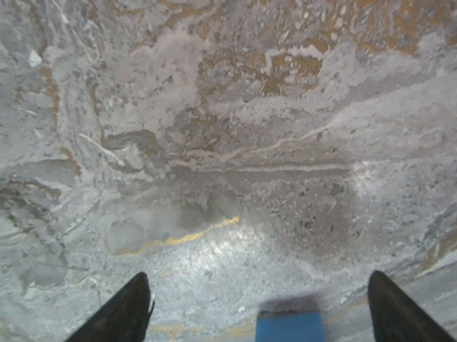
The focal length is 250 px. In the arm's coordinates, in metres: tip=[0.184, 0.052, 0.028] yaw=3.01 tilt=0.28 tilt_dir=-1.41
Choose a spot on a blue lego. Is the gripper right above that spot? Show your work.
Blue lego: pixel (291, 341)
Going straight down, the gripper lands at: (266, 249)
Error right in the image ≈ 0.012 m
Error up in the image ≈ -0.032 m
Image right, in the arm's axes = (cos(yaw), sin(yaw)) = (cos(3.01), sin(3.01)) = (-0.991, 0.131)
Image up, in the arm's axes = (-sin(yaw), cos(yaw)) = (-0.131, -0.991)
Move = error right * image right + error up * image up = 0.012 * (-0.991, 0.131) + (-0.032) * (-0.131, -0.991) = (-0.008, 0.033) m
Target = tip + move = (0.184, 0.052) + (-0.008, 0.033) = (0.176, 0.085) m
Distance to move = sqrt((-0.008)^2 + 0.033^2) = 0.034 m
Lined up (within 0.02 m)? 0.034 >= 0.02, so no
